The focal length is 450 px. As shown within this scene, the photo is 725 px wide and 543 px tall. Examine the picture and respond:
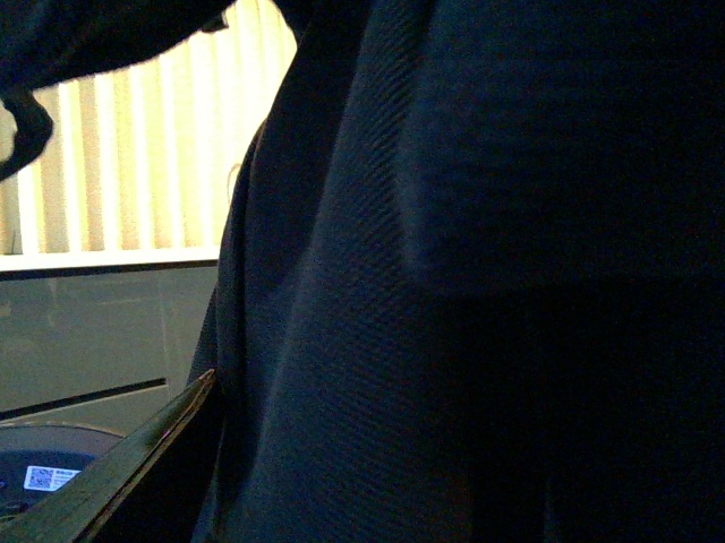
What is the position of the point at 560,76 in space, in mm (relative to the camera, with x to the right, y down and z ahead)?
(18, -19, 42)

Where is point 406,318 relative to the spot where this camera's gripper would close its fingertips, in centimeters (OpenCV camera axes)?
(-0.2, -1.7, -4.4)

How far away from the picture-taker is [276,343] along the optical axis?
0.084 metres

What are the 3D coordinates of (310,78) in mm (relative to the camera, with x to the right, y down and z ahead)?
(-10, -37, 84)

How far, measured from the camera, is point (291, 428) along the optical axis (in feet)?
0.213

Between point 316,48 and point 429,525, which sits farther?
point 316,48

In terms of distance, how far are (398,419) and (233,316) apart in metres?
0.049

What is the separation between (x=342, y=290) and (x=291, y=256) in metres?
0.029

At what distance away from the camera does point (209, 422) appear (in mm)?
90

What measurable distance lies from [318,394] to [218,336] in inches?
1.74

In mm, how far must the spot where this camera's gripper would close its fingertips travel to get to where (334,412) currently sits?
42

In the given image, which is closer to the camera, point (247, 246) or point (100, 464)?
point (100, 464)

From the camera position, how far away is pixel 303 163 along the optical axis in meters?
0.085

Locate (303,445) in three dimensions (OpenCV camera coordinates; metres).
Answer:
(-0.008, 0.024, 0.063)

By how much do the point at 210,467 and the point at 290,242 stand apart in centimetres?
4.9

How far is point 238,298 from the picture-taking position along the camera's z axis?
0.094 m

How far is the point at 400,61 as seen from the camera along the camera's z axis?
5.5cm

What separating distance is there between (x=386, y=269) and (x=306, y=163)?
37 millimetres

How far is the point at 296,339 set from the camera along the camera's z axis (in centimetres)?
6.6

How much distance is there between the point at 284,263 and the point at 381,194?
1.38 inches

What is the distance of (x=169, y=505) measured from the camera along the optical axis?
7.6 centimetres

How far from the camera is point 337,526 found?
6.0 cm

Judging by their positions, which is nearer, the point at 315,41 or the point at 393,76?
the point at 393,76
